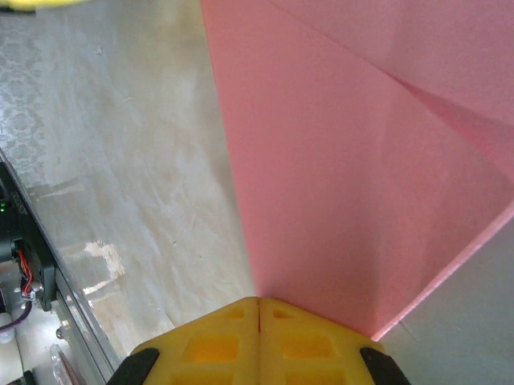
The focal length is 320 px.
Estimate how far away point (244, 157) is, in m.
0.090
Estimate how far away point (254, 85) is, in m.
0.083
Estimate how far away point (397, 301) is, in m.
0.066
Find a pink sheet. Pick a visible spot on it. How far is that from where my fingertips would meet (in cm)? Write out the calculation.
Where the fingertips would meet: pixel (259, 315), depth ≈ 9.3 cm
Pink sheet: pixel (366, 200), depth ≈ 6.8 cm
Forward = object depth − fingertip depth = 6.8 − 9.3 = -2.5 cm
Right of the fingertips ≈ 2.3 cm
Down from the fingertips ≈ -3.4 cm
Distance = √(forward² + right² + down²) = √((-2.5)² + 2.3² + (-3.4)²) = 4.8 cm
